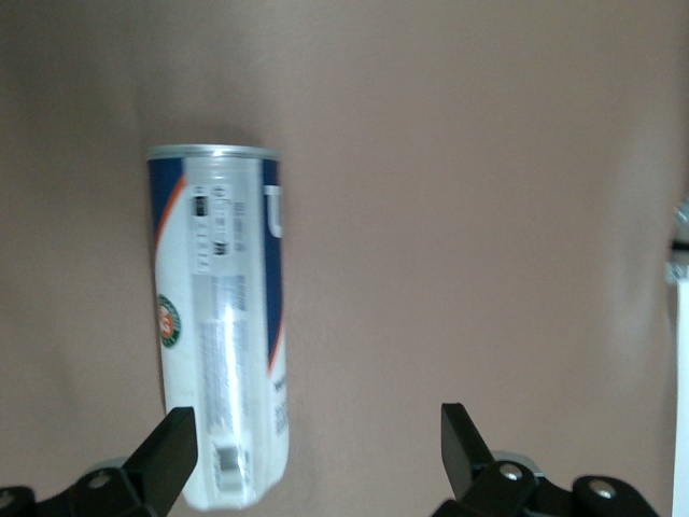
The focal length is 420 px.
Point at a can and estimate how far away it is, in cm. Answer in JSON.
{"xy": [222, 323], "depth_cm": 22.3}
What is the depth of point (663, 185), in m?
0.394
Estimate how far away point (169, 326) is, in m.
0.229
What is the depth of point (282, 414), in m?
0.263
